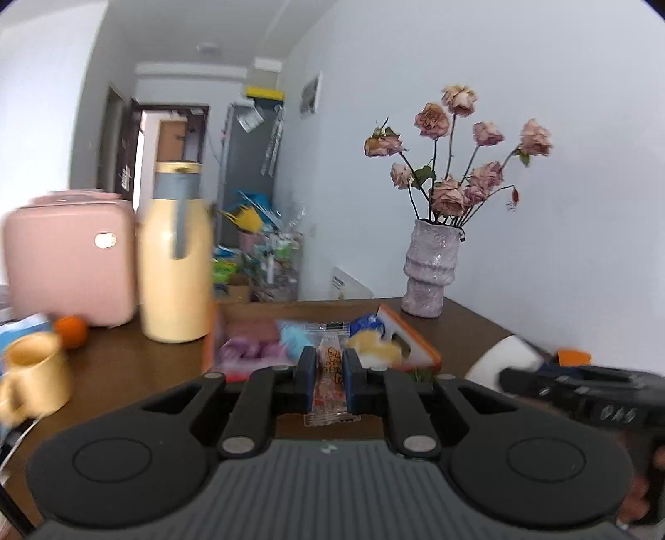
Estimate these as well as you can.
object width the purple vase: 130 millimeters
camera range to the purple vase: 734 millimeters
